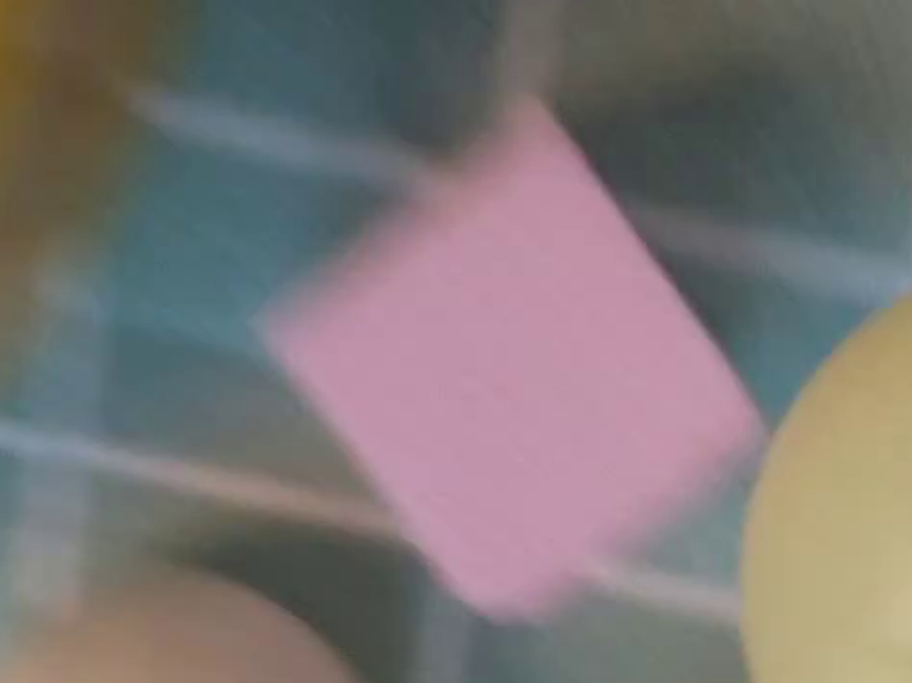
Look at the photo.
In the real world, how wide is the pink cube in millimetres? A rough figure will do. -> 36
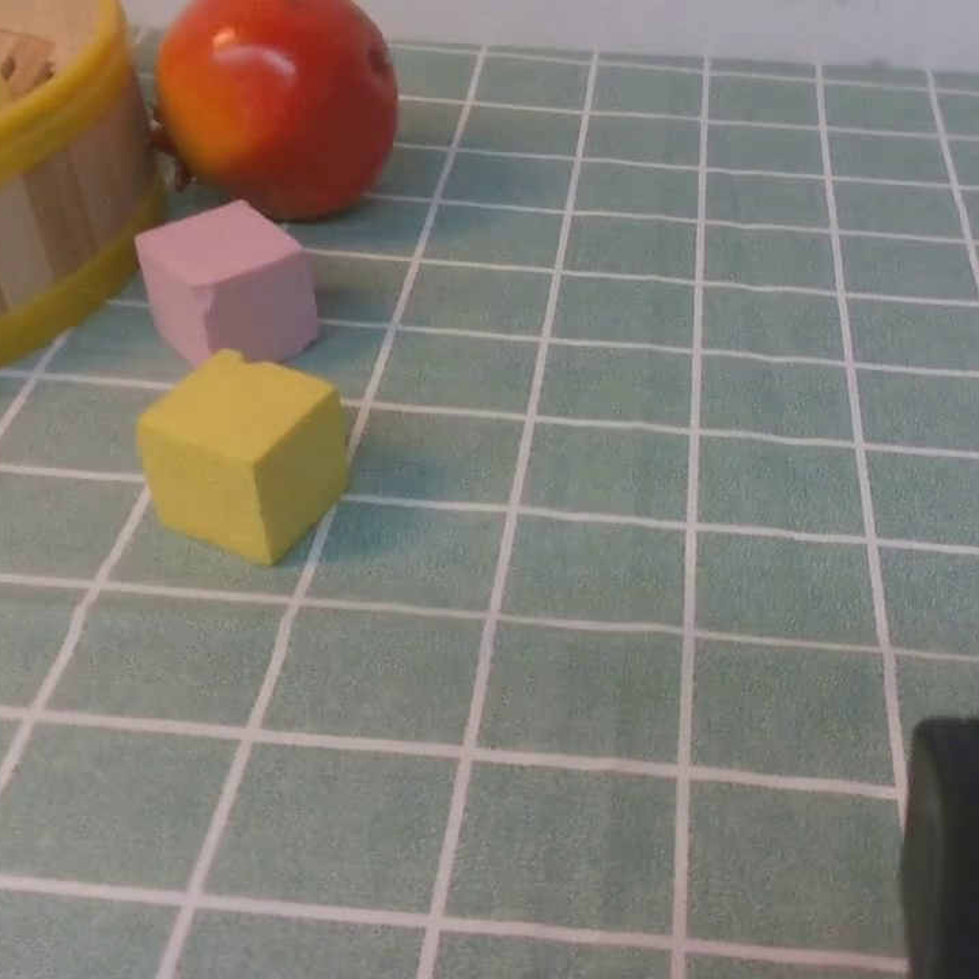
In the real world, how wide is the yellow foam-like cube at (242, 453) in millimetres? A rough figure will do. -> 53
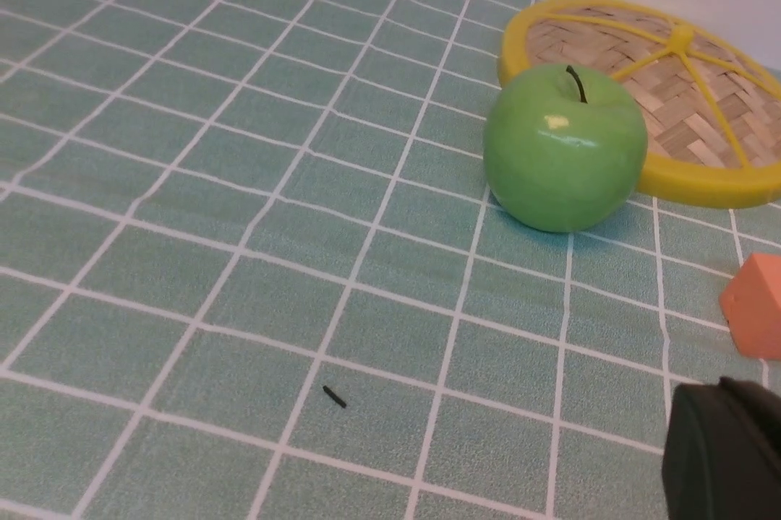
In the real world, how wide is the green apple in millimetres? A rough figure will do. -> 78
